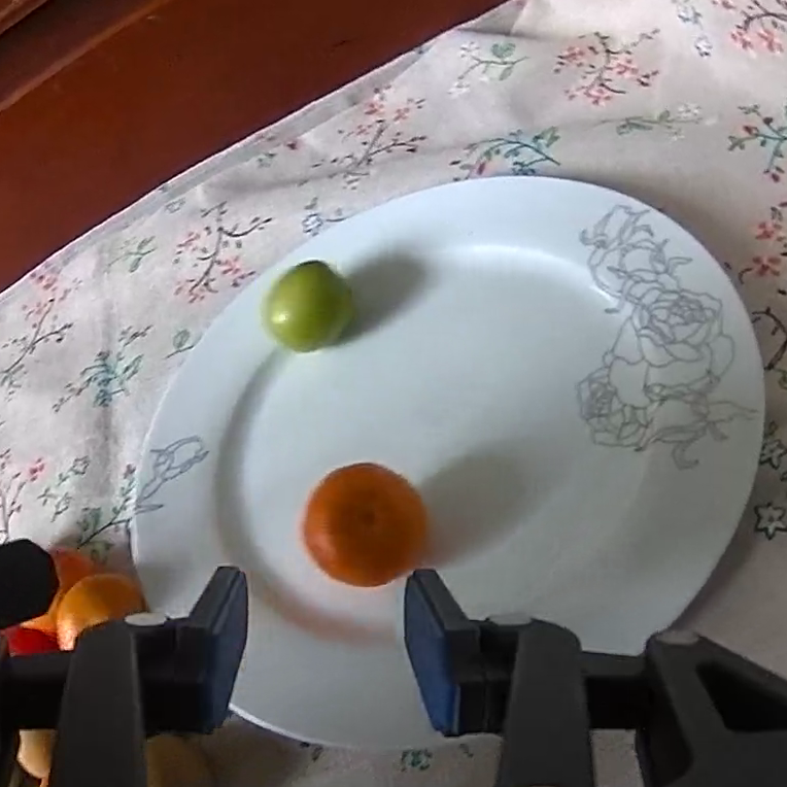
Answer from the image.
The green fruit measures 0.032 m across.
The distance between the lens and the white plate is 0.228 m.
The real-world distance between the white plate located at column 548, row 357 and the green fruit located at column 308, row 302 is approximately 0.085 m.
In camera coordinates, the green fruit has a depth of 0.264 m.
